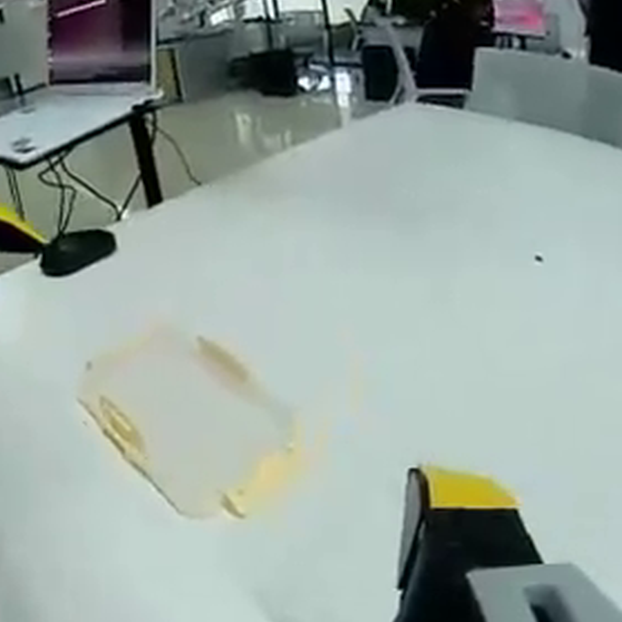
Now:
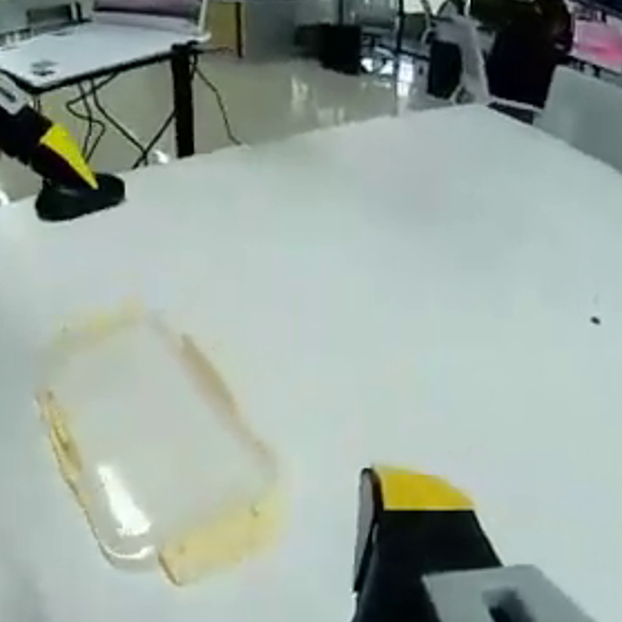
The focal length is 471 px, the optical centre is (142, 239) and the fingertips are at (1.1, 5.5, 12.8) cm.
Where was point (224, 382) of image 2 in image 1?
[238, 363]
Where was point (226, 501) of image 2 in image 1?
[263, 451]
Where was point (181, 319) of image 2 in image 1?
[194, 327]
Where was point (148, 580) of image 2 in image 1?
[214, 520]
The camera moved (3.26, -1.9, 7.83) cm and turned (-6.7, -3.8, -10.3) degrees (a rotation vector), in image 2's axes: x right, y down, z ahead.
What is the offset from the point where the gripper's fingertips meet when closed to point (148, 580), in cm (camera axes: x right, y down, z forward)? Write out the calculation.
Match in image 1: (214, 520)
Lens distortion: too large to triangulate
Estimated depth ≈ 18.8 cm
Right of the camera ≈ 0.3 cm
Down from the camera ≈ 16.8 cm
From the fingertips = (right, down, depth) − fingertips = (0.3, 16.8, 18.8) − (1.1, 5.5, 12.8) = (-0.8, 11.3, 6.0) cm
If I closed now, would that point be between the fingertips? no
